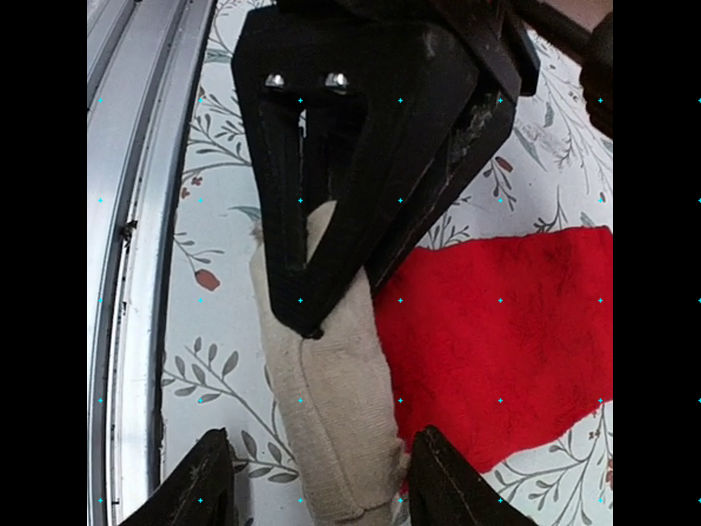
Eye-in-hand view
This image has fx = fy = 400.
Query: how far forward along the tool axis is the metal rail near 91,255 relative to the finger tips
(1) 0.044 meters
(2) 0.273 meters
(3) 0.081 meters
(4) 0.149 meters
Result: (1)
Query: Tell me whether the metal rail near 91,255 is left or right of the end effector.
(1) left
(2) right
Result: (1)
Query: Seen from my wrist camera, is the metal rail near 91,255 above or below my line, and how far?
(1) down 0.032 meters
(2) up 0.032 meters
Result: (2)
